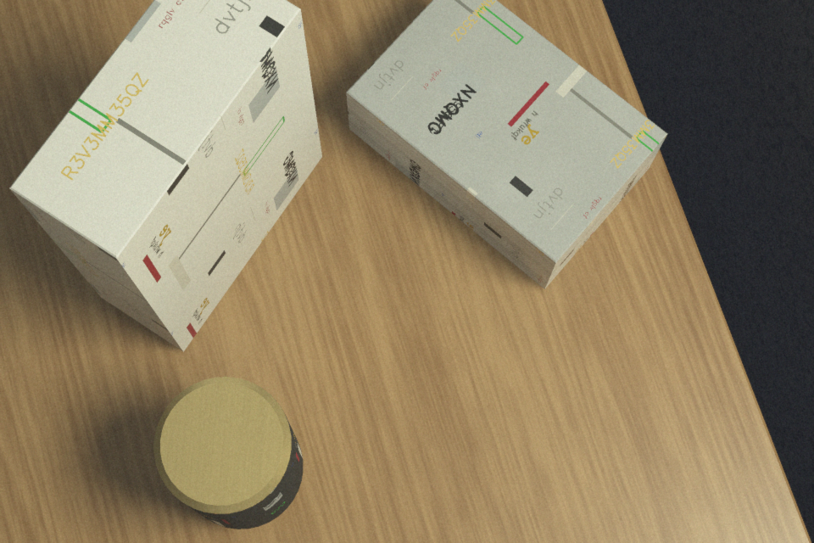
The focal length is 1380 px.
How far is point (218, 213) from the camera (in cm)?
76.3
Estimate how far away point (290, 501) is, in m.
0.828
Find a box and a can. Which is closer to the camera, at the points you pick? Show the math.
Box: at (503, 131), depth ≈ 83.7 cm
Can: at (229, 452), depth ≈ 74.0 cm
Comparison: 74.0 < 83.7
Answer: can
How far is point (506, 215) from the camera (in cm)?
82.4
